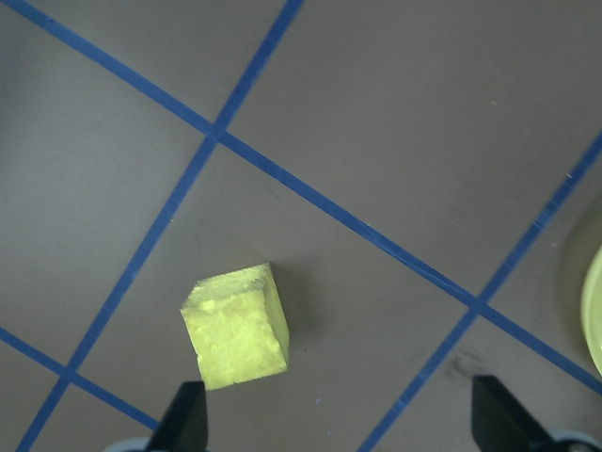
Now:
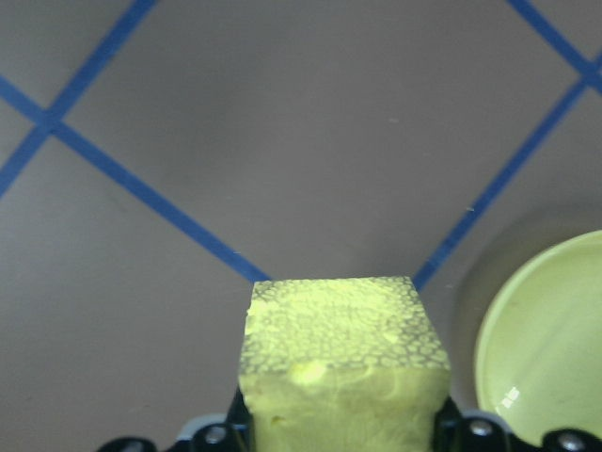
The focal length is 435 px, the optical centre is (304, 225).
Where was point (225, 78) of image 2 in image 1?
[352, 83]
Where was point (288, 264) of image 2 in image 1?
[410, 233]
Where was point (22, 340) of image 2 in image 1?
hidden
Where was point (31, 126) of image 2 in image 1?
[203, 137]
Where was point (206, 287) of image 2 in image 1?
[343, 256]
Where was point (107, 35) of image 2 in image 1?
[257, 58]
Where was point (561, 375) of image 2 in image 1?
out of view
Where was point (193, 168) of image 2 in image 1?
[329, 159]
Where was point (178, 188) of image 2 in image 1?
[318, 177]
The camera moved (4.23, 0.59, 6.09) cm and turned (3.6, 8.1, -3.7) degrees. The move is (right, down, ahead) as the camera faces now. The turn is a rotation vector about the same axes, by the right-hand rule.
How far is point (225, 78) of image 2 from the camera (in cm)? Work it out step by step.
Match in image 1: (352, 83)
Lens distortion: small
Corrected for the turn = (352, 83) rotated by (-3.6, -8.1, 3.7) degrees = (298, 115)
Shift in x = 298 − 225 = 73 px
Pixels from centre = 298 − 304 = -6 px
Depth = (focal length × move right − pixels from centre × move ahead) / shift = (435 × 4.23 − (-6) × 6.09) / 73 = (1840.05 − (-36.54)) / 73 = 1876.59 / 73 = 25.7 cm
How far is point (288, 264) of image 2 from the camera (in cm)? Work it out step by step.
Match in image 1: (410, 233)
Lens distortion: small
Corrected for the turn = (410, 233) rotated by (-3.6, -8.1, 3.7) degrees = (345, 265)
Shift in x = 345 − 288 = 57 px
Pixels from centre = 345 − 304 = 41 px
Depth = (focal length × move right − pixels from centre × move ahead) / shift = (435 × 4.23 − 41 × 6.09) / 57 = (1840.05 − 249.69) / 57 = 1590.36 / 57 = 27.9 cm
